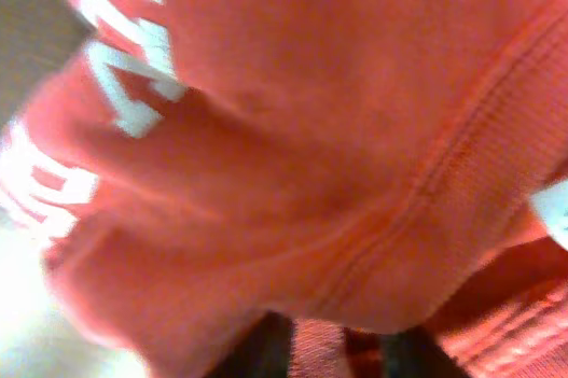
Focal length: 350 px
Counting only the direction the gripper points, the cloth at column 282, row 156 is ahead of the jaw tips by 13 millimetres.
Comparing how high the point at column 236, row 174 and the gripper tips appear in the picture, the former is higher.
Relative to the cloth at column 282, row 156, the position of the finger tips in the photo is lower.
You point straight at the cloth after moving 13 millimetres left and 42 millimetres up.
